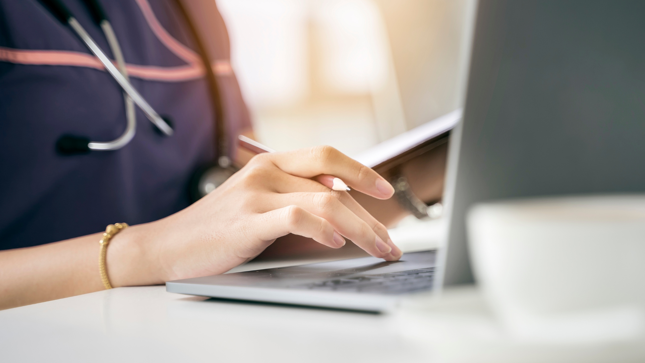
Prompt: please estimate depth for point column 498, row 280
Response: 9.3 cm

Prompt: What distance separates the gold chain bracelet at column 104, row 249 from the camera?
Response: 25.5 cm

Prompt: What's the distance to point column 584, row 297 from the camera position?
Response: 8.8 cm

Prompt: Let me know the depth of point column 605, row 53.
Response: 10.8 cm

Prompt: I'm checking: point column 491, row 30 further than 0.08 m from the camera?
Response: yes

